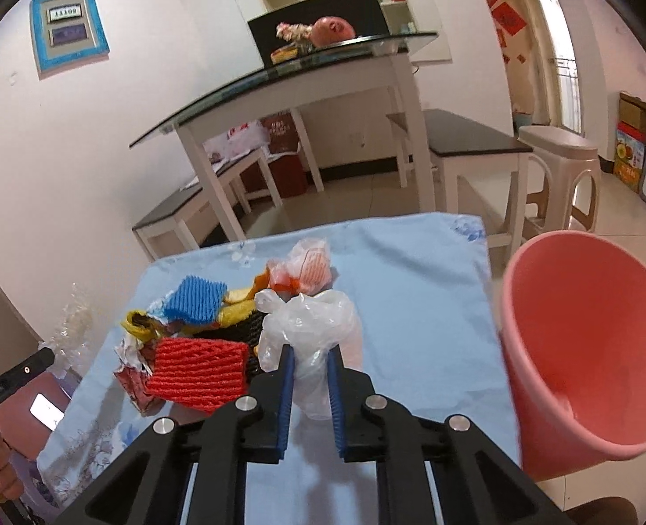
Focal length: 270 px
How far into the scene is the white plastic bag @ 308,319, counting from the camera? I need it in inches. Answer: Around 5.1 inches.
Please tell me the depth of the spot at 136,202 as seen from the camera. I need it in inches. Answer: I'd estimate 40.6 inches.
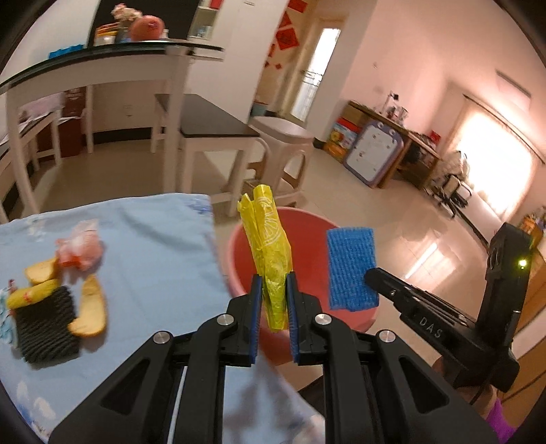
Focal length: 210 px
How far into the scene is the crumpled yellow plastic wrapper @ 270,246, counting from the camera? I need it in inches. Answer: Around 5.0 inches.
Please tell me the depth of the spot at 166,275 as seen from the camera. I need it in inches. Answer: I'd estimate 8.7 inches.
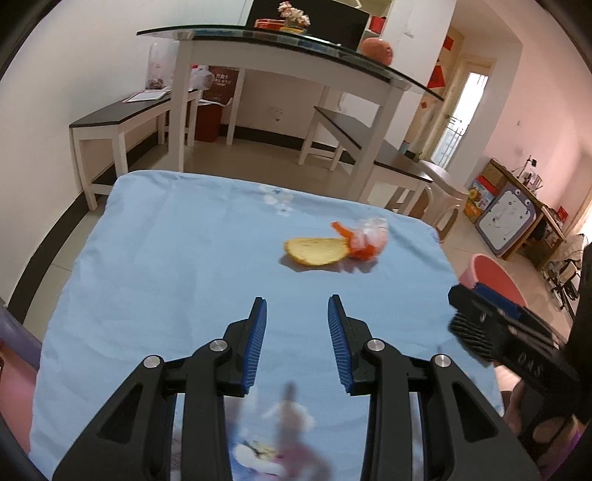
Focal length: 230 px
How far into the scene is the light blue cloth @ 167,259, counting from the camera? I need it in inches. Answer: Around 8.0 inches.
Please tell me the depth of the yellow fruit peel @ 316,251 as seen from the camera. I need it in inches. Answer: I'd estimate 10.2 inches.
